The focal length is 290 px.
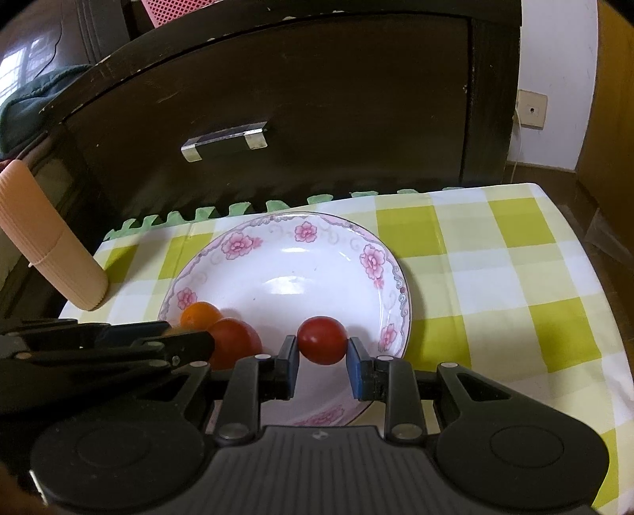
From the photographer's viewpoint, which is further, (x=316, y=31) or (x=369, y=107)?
(x=369, y=107)

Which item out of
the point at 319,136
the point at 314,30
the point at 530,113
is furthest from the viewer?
the point at 530,113

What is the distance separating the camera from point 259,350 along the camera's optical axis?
17.7 centimetres

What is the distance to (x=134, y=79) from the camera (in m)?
0.203

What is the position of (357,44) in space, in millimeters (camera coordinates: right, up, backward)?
(29, 182, -180)

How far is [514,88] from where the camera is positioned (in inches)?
6.94

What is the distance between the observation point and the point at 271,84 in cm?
21.6

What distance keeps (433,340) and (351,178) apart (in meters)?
0.178

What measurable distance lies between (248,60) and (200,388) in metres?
0.247

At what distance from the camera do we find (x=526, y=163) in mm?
589

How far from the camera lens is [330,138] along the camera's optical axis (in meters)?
0.253

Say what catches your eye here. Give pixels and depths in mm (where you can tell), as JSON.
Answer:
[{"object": "ribbed peach-coloured cylinder", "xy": [52, 245]}, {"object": "small red tomato", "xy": [322, 339], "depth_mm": 140}, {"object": "larger red tomato", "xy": [235, 341], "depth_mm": 166}, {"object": "drawer handle", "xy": [223, 141], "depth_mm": 246}, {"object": "orange tomato", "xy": [199, 313], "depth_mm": 189}]

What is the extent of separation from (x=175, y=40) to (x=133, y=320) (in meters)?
0.270

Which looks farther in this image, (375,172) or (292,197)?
(292,197)

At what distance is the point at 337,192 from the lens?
0.986 feet

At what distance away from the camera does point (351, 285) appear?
0.219m

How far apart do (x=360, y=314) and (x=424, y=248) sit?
0.084 meters

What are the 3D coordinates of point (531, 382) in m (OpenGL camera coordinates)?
(0.143, -0.073, -0.152)
